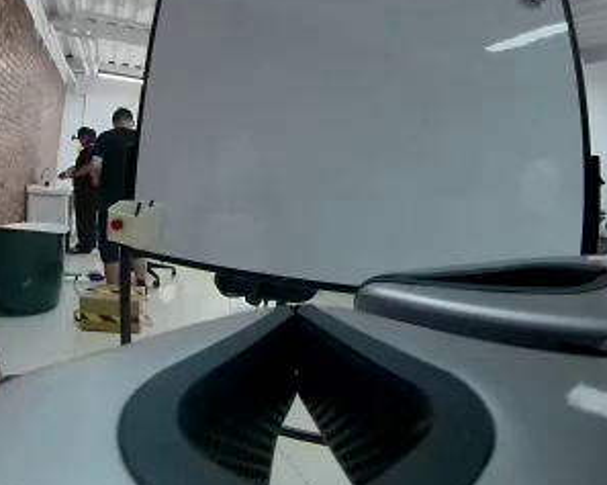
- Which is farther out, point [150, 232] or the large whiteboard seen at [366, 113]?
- I'd go with point [150, 232].
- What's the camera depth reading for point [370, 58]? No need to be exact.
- I'd estimate 24 inches.
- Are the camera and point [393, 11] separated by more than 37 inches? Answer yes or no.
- no
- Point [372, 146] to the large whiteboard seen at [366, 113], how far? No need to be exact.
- They're about 3 inches apart.
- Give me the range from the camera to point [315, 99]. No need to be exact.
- Roughly 26 inches.
